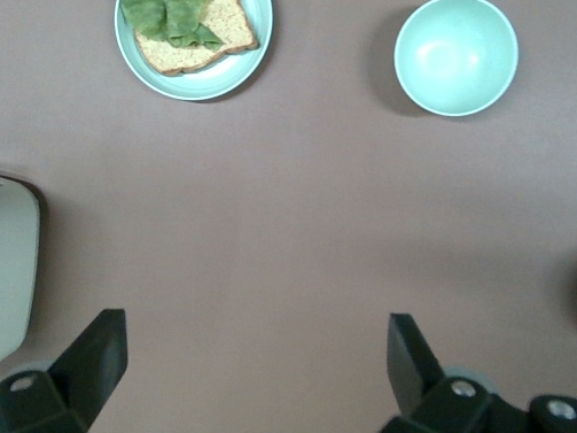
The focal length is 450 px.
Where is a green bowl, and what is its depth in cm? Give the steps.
Pixel: (457, 49)
Edges: (395, 55), (517, 55)
Size in the image = 517 − 395 = 122 px
Actual size ≈ 13.3 cm
Depth = focal length × actual size / size in the image = 450 × 13.3 / 122 = 49.1 cm
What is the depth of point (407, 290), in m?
0.579
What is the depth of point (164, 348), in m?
0.614
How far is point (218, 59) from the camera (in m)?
0.560
